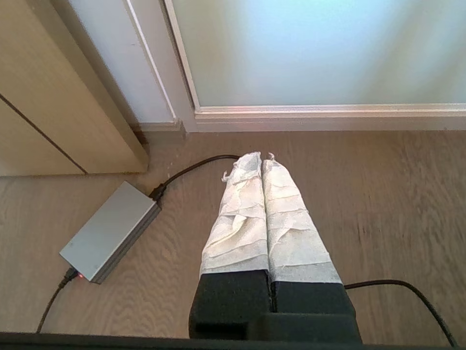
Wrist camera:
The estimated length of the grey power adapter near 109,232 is 21.8 centimeters.
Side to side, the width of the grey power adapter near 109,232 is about 11.7 centimeters.
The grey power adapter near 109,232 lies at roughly 71.6 centimeters from the camera.
